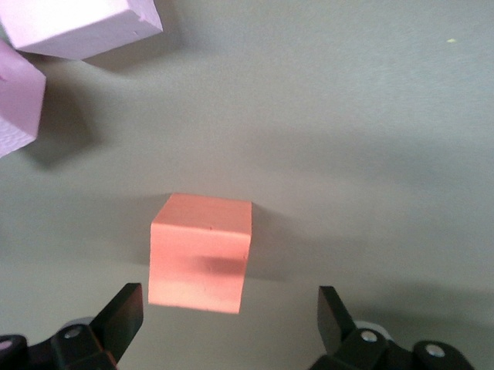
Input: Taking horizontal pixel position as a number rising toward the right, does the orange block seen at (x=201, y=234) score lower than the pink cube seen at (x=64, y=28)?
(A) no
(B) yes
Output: A
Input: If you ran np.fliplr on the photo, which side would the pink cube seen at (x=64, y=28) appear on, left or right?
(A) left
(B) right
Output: B
